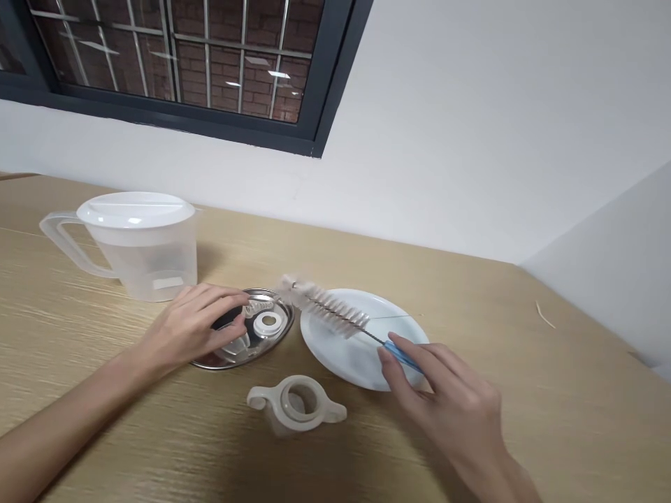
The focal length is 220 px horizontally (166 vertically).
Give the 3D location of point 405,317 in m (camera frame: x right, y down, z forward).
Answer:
(0.114, 0.149, 0.401)

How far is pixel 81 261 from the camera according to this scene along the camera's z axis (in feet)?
0.825

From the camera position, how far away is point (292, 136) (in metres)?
0.617

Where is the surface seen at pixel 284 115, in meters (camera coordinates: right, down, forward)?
(-0.290, -1.028, 1.202)

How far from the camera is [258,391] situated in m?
0.210

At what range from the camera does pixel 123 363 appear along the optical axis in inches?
7.17

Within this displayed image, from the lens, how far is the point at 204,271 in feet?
1.422

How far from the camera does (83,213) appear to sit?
8.13 inches

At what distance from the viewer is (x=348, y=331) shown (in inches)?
10.25

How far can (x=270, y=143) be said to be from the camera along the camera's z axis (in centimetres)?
62.0

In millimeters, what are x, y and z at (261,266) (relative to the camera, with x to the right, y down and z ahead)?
(-178, 47, 496)

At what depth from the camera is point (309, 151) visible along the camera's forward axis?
0.642m
